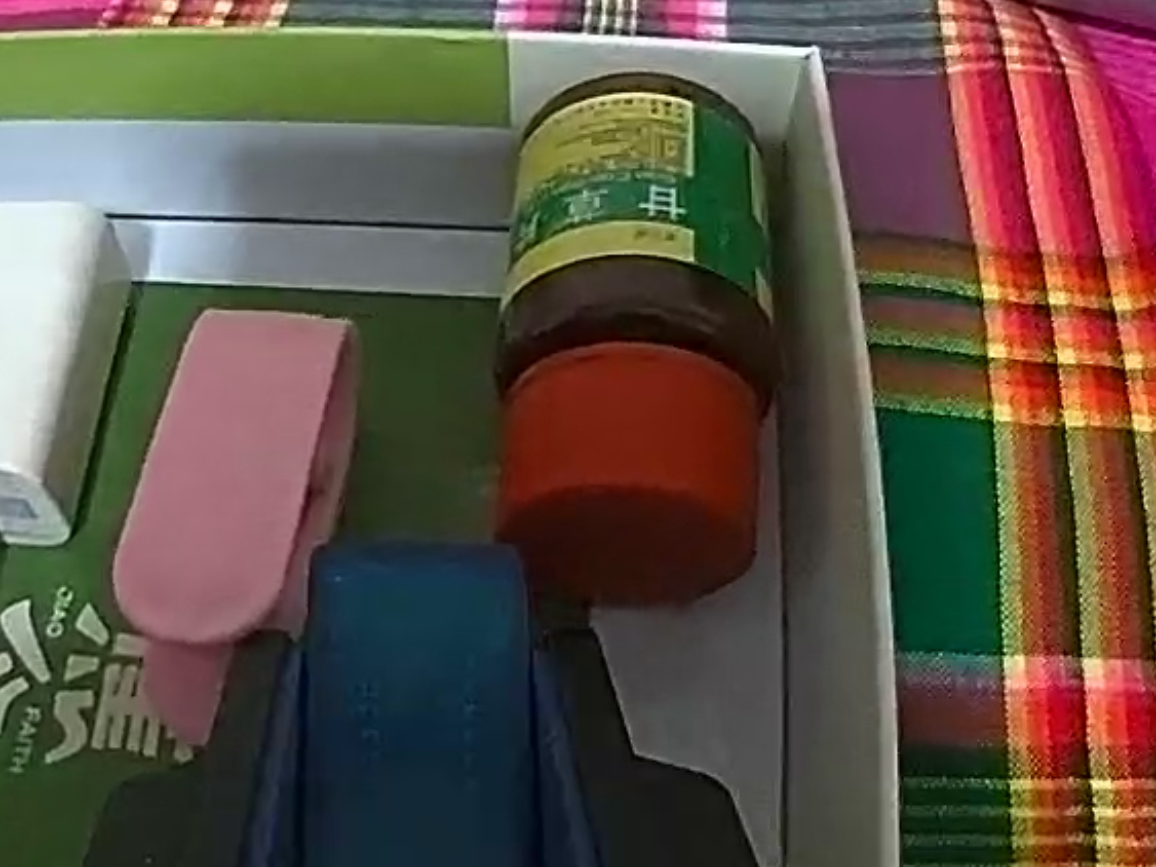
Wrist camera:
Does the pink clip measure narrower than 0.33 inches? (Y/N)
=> N
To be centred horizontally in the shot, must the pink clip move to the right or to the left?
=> Right
